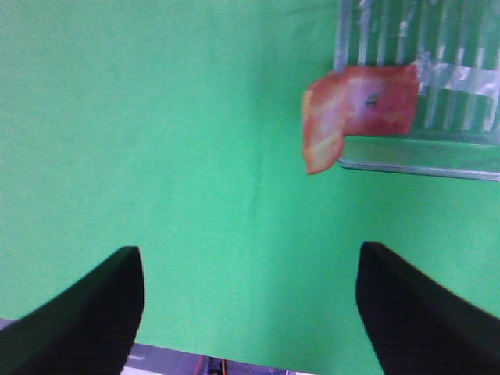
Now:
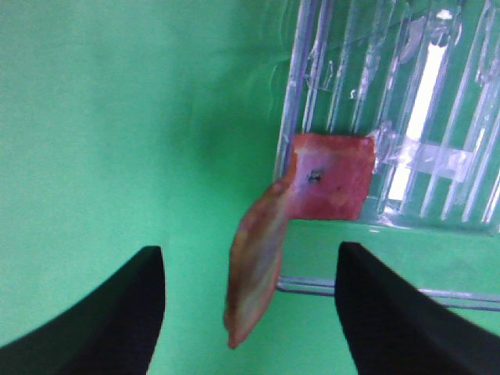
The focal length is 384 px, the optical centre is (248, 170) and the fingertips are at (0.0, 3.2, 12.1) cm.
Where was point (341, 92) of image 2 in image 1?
[387, 33]
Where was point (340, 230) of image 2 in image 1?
[394, 142]
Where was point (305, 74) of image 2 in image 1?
[357, 22]
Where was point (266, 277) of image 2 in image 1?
[329, 137]
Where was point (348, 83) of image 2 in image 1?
[391, 25]
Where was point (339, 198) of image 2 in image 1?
[392, 116]
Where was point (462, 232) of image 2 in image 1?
out of view
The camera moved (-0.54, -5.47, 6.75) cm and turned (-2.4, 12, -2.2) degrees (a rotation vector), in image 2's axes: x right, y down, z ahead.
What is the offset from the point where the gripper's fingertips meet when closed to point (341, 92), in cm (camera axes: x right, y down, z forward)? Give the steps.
Same point in image 1: (387, 33)
Lens distortion: small
With the camera's turn undone = (387, 33) rotated by (2.4, -12, 2.2) degrees = (308, 26)
Shift in y = 26 - 92 = -66 px
Pixels from centre = 26 - 170 = -144 px
Depth = (focal length · move down - pixels from centre · move ahead) / shift = (384 · (-5.47) - (-144) · 6.75) / (-66) = (-2100.48 - (-972)) / (-66) = -1128.48 / (-66) = 17.1 cm
Right of the camera = (x - centre x) · depth / focal length = (341 - 248) · 17.1 / 384 = 4.1 cm
Down from the camera = (y - centre y) · depth / focal length = (92 - 170) · 17.1 / 384 = -3.5 cm
From the fingertips = (right, down, depth) - fingertips = (4.1, -3.5, 17.1) - (0.0, 3.2, 12.1) = (4.1, -6.7, 5.0) cm
Between the fingers? no
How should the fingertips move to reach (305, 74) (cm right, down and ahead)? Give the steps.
Same point in image 1: (357, 22)
Lens distortion: small
With the camera's turn undone = (357, 22) rotated by (2.4, -12, 2.2) degrees = (281, 12)
Shift in y = 12 - 74 = -62 px
Pixels from centre = 12 - 170 = -158 px
Depth = (focal length · move down - pixels from centre · move ahead) / shift = (384 · (-5.47) - (-158) · 6.75) / (-62) = (-2100.48 - (-1066.5)) / (-62) = -1033.98 / (-62) = 16.7 cm
Right of the camera = (x - centre x) · depth / focal length = (305 - 248) · 16.7 / 384 = 2.5 cm
Down from the camera = (y - centre y) · depth / focal length = (74 - 170) · 16.7 / 384 = -4.2 cm
From the fingertips = (right, down, depth) - fingertips = (2.5, -4.2, 16.7) - (0.0, 3.2, 12.1) = (2.5, -7.4, 4.6) cm
Between the fingers? no
